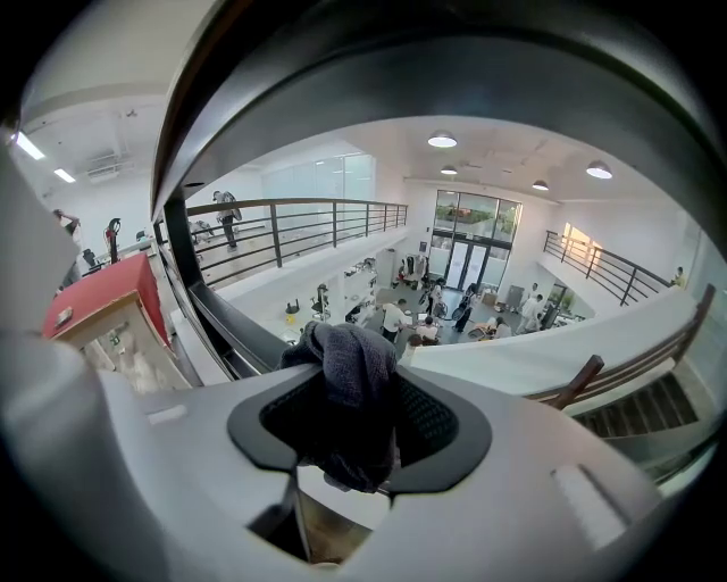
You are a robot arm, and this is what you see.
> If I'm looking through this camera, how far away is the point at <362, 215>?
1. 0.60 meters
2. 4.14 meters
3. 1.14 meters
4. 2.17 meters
2
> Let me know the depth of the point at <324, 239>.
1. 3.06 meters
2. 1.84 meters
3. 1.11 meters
1
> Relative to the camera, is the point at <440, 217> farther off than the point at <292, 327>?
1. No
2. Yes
2
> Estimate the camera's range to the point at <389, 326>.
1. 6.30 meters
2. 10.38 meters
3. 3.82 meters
3
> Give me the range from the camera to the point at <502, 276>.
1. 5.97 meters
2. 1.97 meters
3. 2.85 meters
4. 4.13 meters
1
